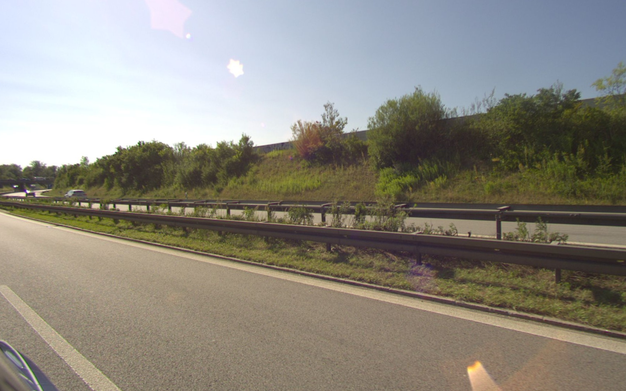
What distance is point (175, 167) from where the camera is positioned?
5505cm

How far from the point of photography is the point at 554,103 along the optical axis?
2093 cm

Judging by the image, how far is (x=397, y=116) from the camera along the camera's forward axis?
27841 mm

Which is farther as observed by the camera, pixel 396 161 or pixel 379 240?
pixel 396 161

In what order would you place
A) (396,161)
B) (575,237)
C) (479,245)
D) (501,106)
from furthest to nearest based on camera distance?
(396,161) → (501,106) → (575,237) → (479,245)

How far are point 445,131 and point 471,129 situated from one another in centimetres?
259

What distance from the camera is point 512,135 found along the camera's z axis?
23485 mm

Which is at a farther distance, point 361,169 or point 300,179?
point 300,179

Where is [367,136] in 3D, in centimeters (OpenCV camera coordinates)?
(531, -560, 3554)

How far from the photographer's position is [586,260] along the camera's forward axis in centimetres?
434

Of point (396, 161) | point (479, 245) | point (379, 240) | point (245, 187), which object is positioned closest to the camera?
point (479, 245)

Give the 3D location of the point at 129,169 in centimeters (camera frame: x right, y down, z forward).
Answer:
(-3065, -416, 6134)

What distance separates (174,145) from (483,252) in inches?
2296

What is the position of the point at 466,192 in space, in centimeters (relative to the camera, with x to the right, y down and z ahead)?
(930, -18, 2197)

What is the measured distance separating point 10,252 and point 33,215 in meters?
18.5

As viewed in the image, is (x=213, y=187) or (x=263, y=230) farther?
(x=213, y=187)

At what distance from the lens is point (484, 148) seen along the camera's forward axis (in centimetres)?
2433

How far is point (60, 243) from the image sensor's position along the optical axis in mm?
11586

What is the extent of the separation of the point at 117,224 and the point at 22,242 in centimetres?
353

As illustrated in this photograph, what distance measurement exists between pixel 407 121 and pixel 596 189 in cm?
1318

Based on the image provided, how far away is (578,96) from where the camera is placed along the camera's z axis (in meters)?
20.5

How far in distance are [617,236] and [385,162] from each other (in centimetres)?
2159

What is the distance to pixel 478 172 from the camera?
23378 mm
